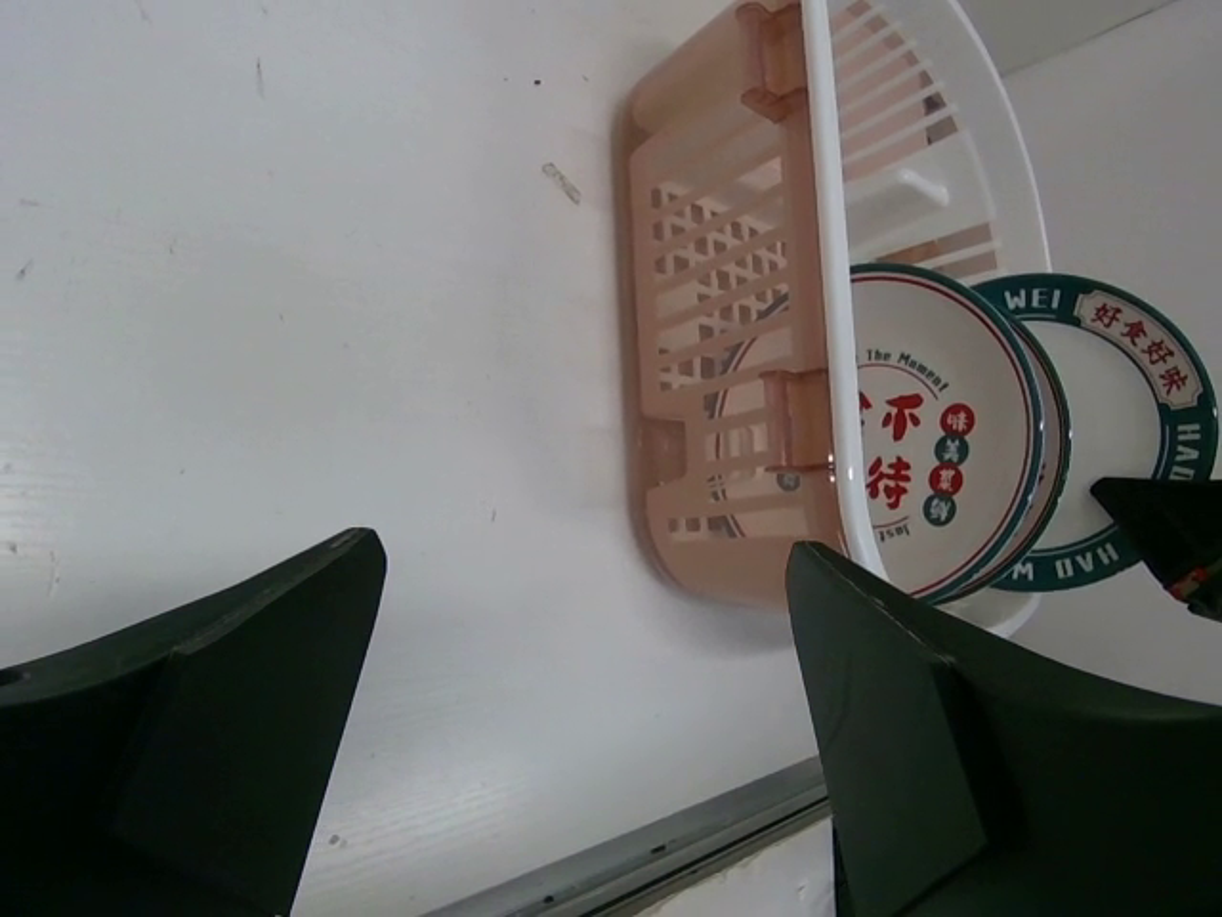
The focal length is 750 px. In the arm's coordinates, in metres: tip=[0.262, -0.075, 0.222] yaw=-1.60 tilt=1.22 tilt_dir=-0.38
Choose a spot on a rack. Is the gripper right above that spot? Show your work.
Rack: pixel (736, 325)
Where the gripper would land: (235, 578)
Gap right in the picture: about 0.196 m
Gap up in the picture: about 0.133 m
Picture right, in the arm's axes = (cos(yaw), sin(yaw)) = (cos(-1.60), sin(-1.60)) = (-0.029, -1.000)
Picture up, in the arm's axes = (-sin(yaw), cos(yaw)) = (1.000, -0.029)
Move = gap right * picture right + gap up * picture up = 0.196 * (-0.029, -1.000) + 0.133 * (1.000, -0.029) = (0.127, -0.200) m
Target = tip + move = (0.262, -0.075) + (0.127, -0.200) = (0.389, -0.275) m
Length of the move = sqrt(0.127^2 + (-0.200)^2) = 0.237 m
Lined up (within 0.02 m)? 0.237 >= 0.02, so no
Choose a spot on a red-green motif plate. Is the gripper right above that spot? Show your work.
Red-green motif plate: pixel (934, 428)
Where the gripper would land: (235, 578)
Gap right in the picture: about 0.304 m
Gap up in the picture: about 0.089 m
Picture right, in the arm's axes = (cos(yaw), sin(yaw)) = (cos(-1.60), sin(-1.60)) = (-0.029, -1.000)
Picture up, in the arm's axes = (-sin(yaw), cos(yaw)) = (1.000, -0.029)
Move = gap right * picture right + gap up * picture up = 0.304 * (-0.029, -1.000) + 0.089 * (1.000, -0.029) = (0.080, -0.307) m
Target = tip + move = (0.262, -0.075) + (0.080, -0.307) = (0.342, -0.382) m
Length of the move = sqrt(0.080^2 + (-0.307)^2) = 0.317 m
Lined up (within 0.02 m)? 0.317 >= 0.02, so no
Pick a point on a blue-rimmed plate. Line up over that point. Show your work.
Blue-rimmed plate: pixel (1125, 411)
Where the gripper would land: (235, 578)
Gap right in the picture: about 0.414 m
Gap up in the picture: about 0.107 m
Picture right, in the arm's axes = (cos(yaw), sin(yaw)) = (cos(-1.60), sin(-1.60)) = (-0.029, -1.000)
Picture up, in the arm's axes = (-sin(yaw), cos(yaw)) = (1.000, -0.029)
Move = gap right * picture right + gap up * picture up = 0.414 * (-0.029, -1.000) + 0.107 * (1.000, -0.029) = (0.095, -0.417) m
Target = tip + move = (0.262, -0.075) + (0.095, -0.417) = (0.357, -0.492) m
Length of the move = sqrt(0.095^2 + (-0.417)^2) = 0.428 m
Lined up before moving (within 0.02 m)? 0.428 >= 0.02, so no
